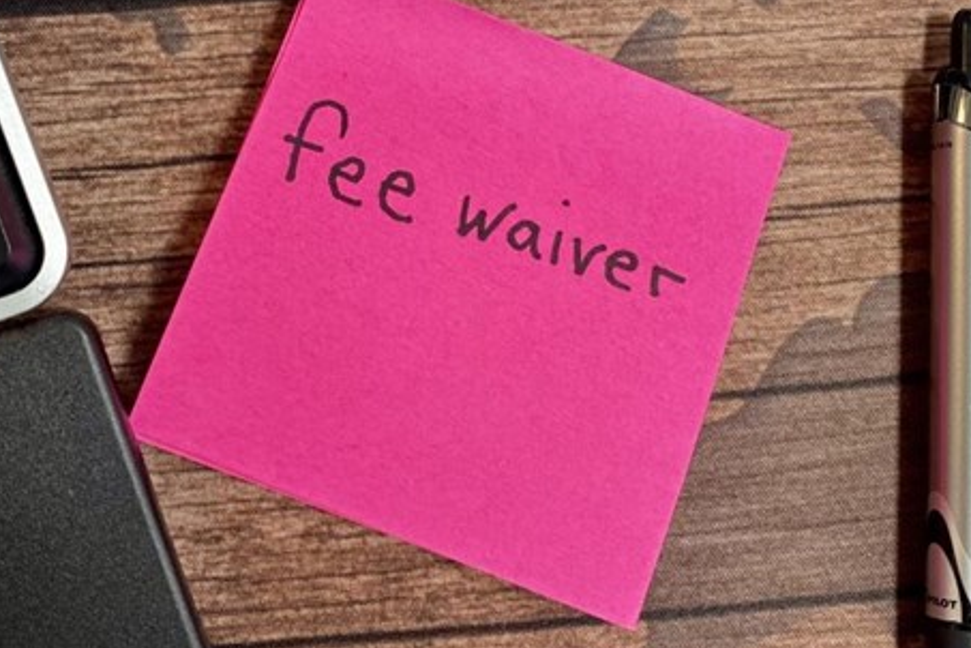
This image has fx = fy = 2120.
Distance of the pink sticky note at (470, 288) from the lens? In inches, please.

It's 12.4 in away.

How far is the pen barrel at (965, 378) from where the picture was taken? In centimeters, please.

Somewhere near 31.1 cm.

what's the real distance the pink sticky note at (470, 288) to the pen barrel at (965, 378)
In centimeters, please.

approx 7.4 cm

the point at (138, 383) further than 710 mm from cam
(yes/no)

No

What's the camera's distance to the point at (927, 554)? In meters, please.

Maybe 0.313 m.

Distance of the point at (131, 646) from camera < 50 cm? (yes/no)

Yes

